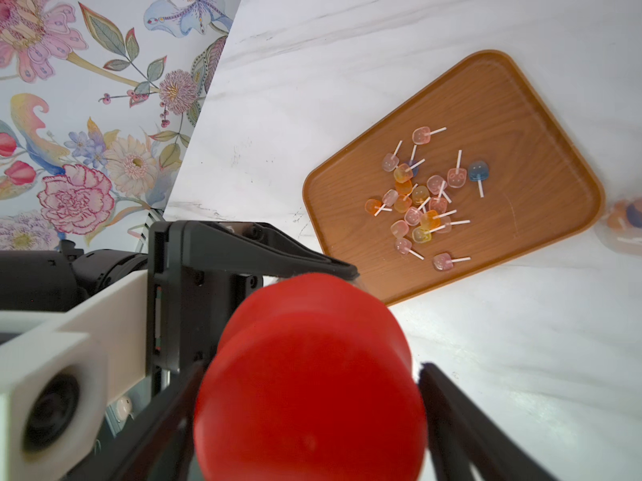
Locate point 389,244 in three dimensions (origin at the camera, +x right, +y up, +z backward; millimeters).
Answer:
(94, -4, -379)

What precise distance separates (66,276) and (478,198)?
384 mm

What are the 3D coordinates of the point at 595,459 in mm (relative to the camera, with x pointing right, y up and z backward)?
(268, -200, -282)

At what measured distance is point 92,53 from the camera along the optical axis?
0.47 m

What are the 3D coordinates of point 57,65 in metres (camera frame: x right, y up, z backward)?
(-0.462, 0.285, -0.442)

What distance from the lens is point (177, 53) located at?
571 millimetres

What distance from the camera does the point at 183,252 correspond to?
126mm

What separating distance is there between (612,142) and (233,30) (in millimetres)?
637

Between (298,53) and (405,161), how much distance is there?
27.5cm

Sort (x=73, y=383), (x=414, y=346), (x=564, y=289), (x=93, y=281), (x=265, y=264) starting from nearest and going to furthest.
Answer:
(x=73, y=383) < (x=265, y=264) < (x=93, y=281) < (x=564, y=289) < (x=414, y=346)

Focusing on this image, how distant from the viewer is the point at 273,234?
164 mm

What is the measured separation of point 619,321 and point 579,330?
31 mm

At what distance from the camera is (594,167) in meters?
0.28

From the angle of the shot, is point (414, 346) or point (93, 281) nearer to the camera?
point (93, 281)

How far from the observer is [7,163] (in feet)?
1.50

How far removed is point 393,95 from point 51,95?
1.946 feet

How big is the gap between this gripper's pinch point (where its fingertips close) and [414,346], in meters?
0.31

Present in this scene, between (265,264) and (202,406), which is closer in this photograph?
(202,406)

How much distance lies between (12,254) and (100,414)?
0.12 meters

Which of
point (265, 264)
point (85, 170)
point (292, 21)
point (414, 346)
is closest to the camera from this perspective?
point (265, 264)

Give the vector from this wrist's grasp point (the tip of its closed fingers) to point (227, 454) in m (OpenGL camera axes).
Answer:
(-0.024, -0.010, 0.018)

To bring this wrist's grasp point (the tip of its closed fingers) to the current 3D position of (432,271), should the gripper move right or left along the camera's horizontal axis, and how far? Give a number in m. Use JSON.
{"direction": "right", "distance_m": 0.145}

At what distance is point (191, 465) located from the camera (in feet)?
0.30

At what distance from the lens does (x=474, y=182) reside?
0.33 meters

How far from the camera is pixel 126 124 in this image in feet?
1.86

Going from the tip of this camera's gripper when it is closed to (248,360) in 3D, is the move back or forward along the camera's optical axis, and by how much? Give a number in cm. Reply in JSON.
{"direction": "back", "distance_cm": 1.9}

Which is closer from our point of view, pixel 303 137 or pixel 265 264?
pixel 265 264
